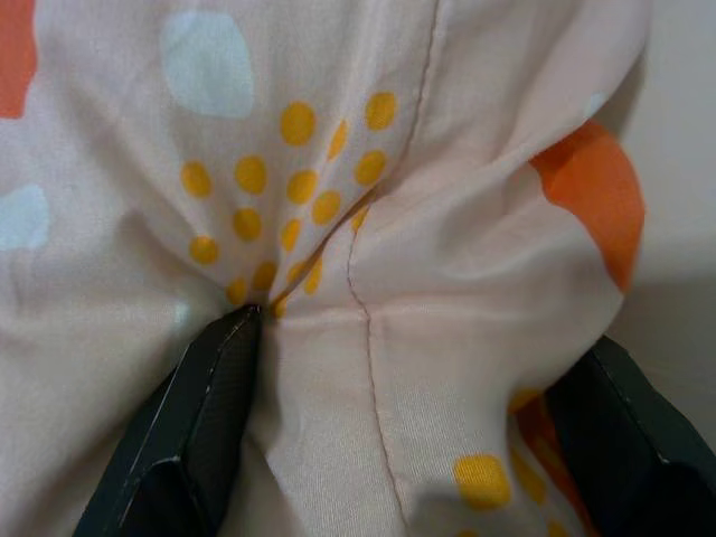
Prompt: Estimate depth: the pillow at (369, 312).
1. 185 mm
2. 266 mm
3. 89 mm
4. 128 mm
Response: 3

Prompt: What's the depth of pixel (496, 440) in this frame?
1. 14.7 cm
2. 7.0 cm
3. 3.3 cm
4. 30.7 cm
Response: 2

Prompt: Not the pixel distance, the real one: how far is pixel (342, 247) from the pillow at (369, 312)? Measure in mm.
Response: 14 mm

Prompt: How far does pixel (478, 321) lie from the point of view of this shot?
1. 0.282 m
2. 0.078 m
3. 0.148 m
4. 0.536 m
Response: 2

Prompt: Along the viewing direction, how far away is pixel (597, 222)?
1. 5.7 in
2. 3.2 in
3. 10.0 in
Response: 2

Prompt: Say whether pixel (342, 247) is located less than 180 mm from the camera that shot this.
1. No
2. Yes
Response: 2

